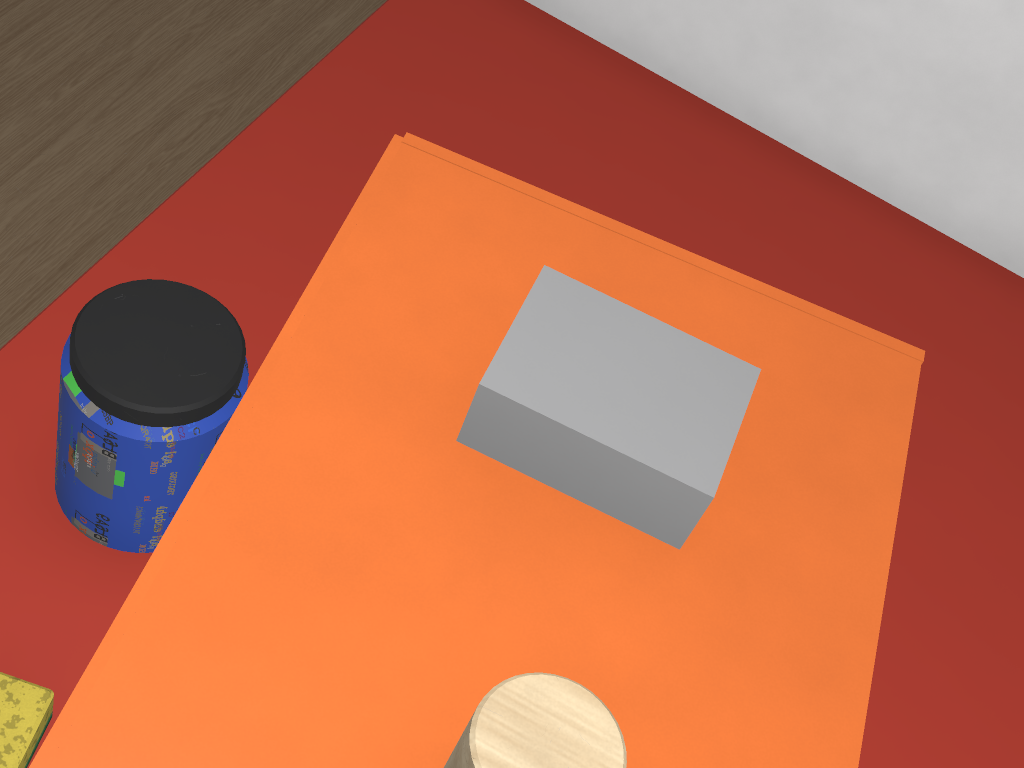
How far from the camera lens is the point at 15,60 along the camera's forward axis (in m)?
2.189

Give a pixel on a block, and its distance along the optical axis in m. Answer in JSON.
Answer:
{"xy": [611, 407], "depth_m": 0.450}

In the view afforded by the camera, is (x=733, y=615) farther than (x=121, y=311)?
No

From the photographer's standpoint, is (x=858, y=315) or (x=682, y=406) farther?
(x=858, y=315)

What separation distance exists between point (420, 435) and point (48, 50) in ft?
6.384

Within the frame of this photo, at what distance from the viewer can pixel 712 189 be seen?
1.093 m

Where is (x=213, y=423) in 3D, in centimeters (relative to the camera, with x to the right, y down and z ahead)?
(-14.4, 1.9, 71.9)

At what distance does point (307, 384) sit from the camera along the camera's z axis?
0.463 meters

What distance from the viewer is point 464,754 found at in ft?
1.191

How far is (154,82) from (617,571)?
194.3cm

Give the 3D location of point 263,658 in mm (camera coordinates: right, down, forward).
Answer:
(-67, 74, 402)

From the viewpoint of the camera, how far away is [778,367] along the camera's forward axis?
0.521 m

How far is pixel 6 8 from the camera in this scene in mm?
2251

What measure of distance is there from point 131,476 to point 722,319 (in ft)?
1.096

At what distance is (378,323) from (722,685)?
0.158 meters

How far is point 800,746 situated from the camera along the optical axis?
1.410ft

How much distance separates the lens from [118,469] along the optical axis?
725mm

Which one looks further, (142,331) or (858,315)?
(858,315)
